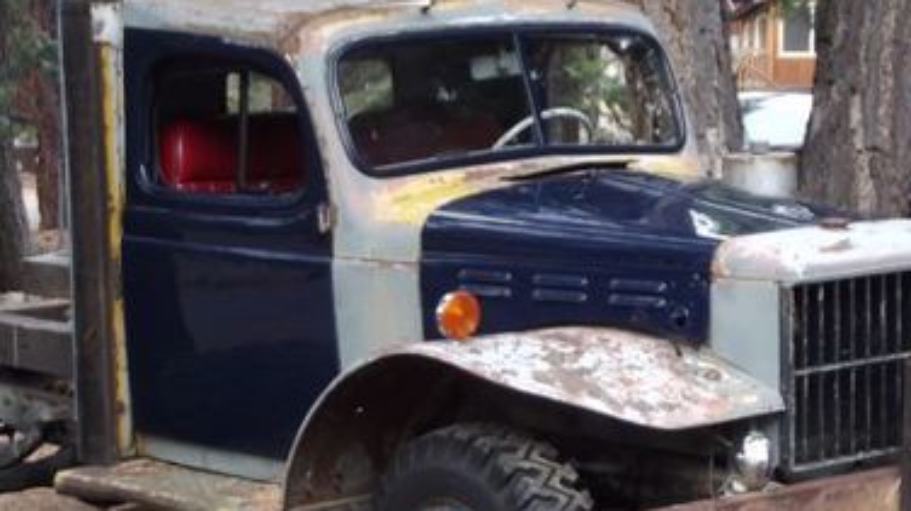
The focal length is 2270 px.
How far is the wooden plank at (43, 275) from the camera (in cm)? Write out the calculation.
Edge pixels: (22, 275), (70, 275)
Real size: about 18.4 cm
Size in the image = 70 - 22 = 48 px
Distance from the camera = focal length * real size / size in the image = 2270 * 18.4 / 48 = 870.2 cm
